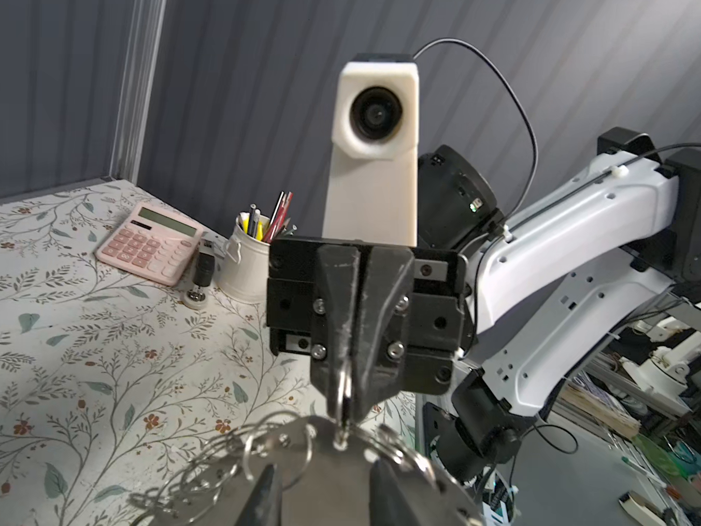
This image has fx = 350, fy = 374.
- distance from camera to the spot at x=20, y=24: 0.458 m
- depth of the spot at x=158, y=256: 0.541 m
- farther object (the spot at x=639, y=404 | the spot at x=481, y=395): The spot at x=639, y=404
